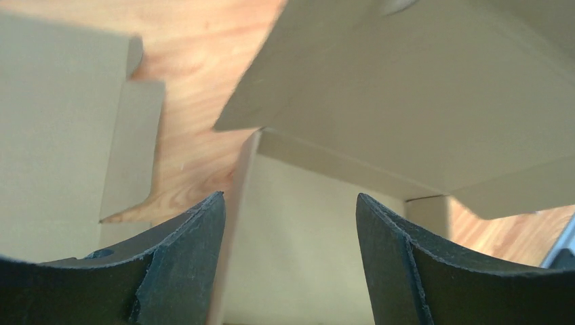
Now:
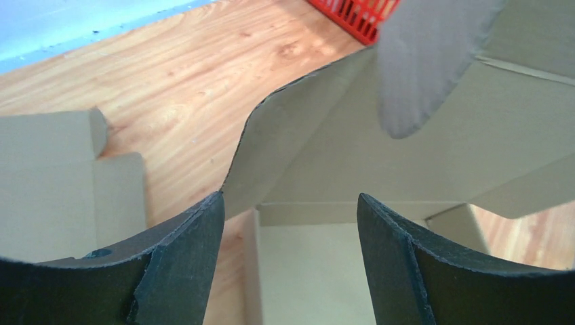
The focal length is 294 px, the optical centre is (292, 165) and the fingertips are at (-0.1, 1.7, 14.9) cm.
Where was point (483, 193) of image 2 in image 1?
[464, 186]
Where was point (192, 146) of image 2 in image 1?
[209, 91]
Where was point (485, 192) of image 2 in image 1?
[467, 186]
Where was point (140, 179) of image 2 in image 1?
[159, 105]
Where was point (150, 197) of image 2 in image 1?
[164, 122]
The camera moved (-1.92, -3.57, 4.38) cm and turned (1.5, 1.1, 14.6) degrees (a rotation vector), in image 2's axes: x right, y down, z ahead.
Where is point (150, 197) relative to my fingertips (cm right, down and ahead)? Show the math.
Same point in image 1: (164, 122)
Lens distortion: small
With the camera's turn undone = (164, 122) rotated by (-1.5, -1.1, -14.6) degrees = (152, 164)
Parallax in y = 164 − 197 = -33 px
Pixels from centre = 164 − 165 = -1 px
Depth = (focal length × move down − pixels from centre × move ahead) / parallax = (294 × (-3.57) − (-1) × 4.38) / (-33) = (-1049.58 − (-4.38)) / (-33) = -1045.2 / (-33) = 31.7 cm
Right of the camera = (x − centre x) × depth / focal length = (150 − 292) × 31.7 / 294 = -15.3 cm
Down from the camera = (y − centre y) × depth / focal length = (197 − 165) × 31.7 / 294 = 3.5 cm
Offset = (right, down, depth) − fingertips = (-15.3, 3.5, 31.7) − (-0.1, 1.7, 14.9) = (-15.2, 1.8, 16.8) cm
Would the fingertips close on that exact spot? no
